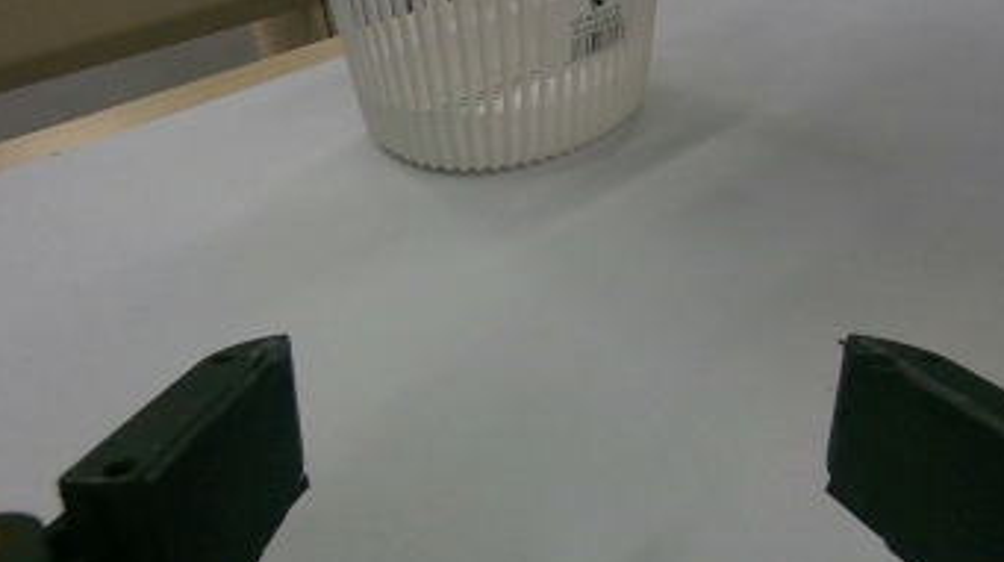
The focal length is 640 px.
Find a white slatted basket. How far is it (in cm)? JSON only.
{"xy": [496, 51], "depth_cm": 25.8}
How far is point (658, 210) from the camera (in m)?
0.273
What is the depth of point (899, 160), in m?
0.290
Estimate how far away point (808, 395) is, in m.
0.197
